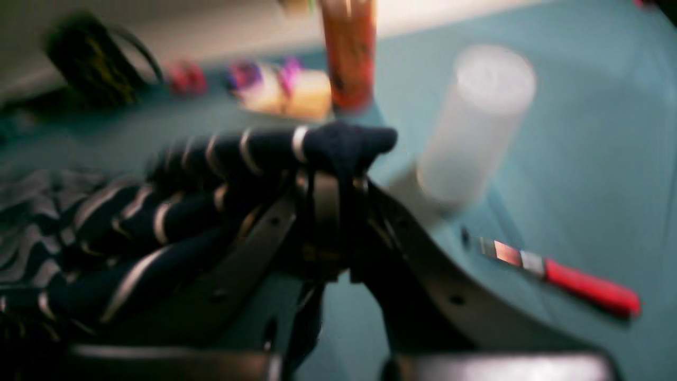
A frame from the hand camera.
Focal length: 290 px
The distance from the camera to the white cylinder seen at 476,121 comes out to twenty-five centimetres.
Pixel 353,55 lies at roughly thirty-five centimetres from the camera.
The straight-line distance between pixel 475,151 and the white cylinder seen at 476,121 is four centimetres.
As the crow flies, pixel 353,55 to pixel 602,320 is thirty-seven centimetres.
